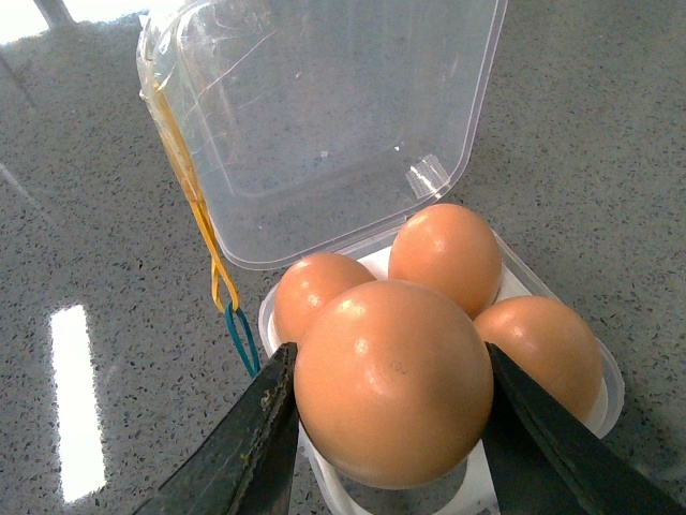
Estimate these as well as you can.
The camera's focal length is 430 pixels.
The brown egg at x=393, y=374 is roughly 1.5 in across.
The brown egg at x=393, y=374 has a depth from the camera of 3.0 in.
